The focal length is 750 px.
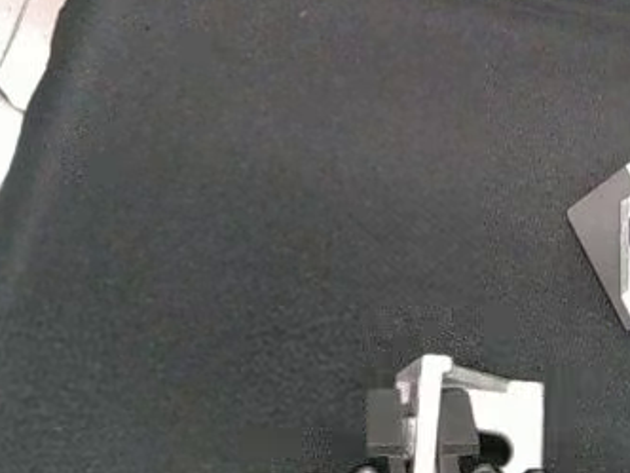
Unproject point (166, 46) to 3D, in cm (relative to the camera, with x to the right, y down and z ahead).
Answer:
(-4.5, -5.8, 22.5)

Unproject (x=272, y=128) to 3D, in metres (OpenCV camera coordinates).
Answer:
(-0.013, -0.032, 0.222)

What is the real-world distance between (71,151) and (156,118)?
2.5 centimetres

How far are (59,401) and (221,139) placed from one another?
0.082 meters

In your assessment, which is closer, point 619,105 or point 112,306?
point 112,306

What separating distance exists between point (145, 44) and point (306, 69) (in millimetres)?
49

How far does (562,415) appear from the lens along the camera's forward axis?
0.208 metres

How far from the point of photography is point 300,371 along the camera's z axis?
204 mm

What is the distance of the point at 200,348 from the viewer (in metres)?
0.203

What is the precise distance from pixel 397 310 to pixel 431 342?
13 mm

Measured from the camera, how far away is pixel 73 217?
0.683 ft

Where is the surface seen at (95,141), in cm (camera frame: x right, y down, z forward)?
(-6.2, -2.7, 21.5)

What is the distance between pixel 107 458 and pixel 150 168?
77 millimetres

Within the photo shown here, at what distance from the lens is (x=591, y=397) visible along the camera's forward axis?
0.210m

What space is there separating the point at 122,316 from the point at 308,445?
59 millimetres

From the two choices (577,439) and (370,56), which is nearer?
(577,439)

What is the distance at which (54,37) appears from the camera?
0.228 m

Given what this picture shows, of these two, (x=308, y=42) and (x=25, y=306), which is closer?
(x=25, y=306)

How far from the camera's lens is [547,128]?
23.2cm

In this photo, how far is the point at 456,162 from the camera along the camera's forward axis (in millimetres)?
225

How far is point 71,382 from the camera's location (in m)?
0.197
